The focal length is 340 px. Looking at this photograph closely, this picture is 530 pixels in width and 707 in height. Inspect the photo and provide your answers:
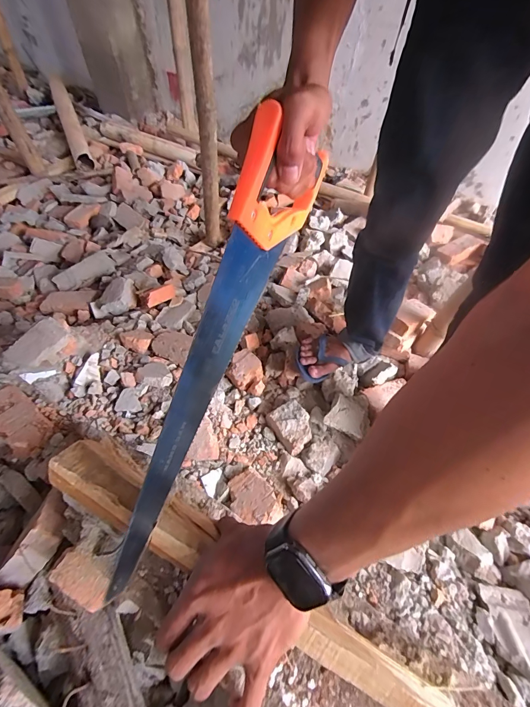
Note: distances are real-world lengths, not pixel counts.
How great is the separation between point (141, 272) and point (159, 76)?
4.939 ft

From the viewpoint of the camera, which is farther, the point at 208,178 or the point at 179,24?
the point at 179,24

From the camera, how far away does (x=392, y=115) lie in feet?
1.55

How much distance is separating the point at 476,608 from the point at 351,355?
522 mm

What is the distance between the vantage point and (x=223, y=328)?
0.31m

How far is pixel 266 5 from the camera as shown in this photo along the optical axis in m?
1.39

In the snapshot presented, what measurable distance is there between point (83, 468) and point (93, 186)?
1.58 metres

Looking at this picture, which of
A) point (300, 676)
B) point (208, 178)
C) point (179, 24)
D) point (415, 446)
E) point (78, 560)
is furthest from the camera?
point (179, 24)

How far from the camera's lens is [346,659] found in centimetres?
28.2

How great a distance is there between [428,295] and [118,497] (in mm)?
1026

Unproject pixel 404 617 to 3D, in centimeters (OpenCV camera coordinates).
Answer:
(23.1, 43.5, 58.2)

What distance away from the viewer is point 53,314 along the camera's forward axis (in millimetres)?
1012

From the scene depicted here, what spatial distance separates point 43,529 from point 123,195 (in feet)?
4.67

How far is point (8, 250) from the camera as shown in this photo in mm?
1187

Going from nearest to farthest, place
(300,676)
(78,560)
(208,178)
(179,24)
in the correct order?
(300,676) → (78,560) → (208,178) → (179,24)

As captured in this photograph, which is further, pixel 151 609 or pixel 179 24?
pixel 179 24

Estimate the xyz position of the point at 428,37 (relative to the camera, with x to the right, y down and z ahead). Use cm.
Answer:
(19.5, -37.8, 39.0)

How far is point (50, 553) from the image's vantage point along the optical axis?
446mm

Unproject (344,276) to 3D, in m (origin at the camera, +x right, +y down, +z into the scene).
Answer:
(0.273, -0.267, 1.150)

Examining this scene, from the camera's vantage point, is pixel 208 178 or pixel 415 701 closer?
pixel 415 701

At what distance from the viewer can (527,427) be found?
0.13 metres

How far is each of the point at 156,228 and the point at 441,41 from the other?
4.033 feet

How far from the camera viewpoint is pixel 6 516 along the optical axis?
1.816 ft
